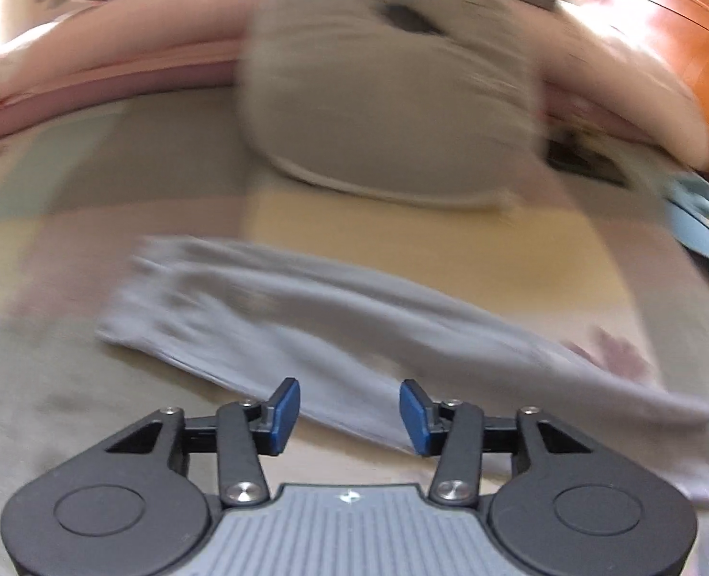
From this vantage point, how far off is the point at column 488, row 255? 0.282 m
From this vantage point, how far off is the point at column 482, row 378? 0.188 m
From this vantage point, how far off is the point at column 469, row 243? 0.288 m
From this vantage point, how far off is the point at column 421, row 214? 0.301 m
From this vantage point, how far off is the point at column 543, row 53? 0.387 m
